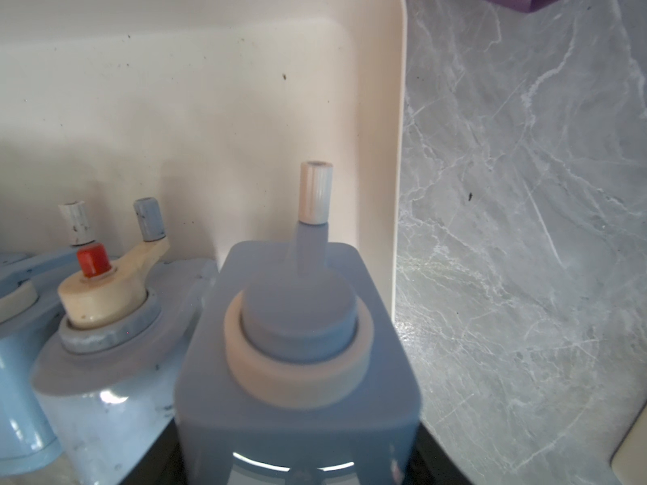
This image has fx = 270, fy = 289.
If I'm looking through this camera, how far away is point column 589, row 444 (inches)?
10.1 inches
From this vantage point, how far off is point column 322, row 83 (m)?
0.140 metres
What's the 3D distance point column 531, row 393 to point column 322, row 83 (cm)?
26.2 centimetres
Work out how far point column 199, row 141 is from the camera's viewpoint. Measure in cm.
14.0 centimetres
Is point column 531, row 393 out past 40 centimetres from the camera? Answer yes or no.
no
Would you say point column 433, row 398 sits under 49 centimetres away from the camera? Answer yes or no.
yes
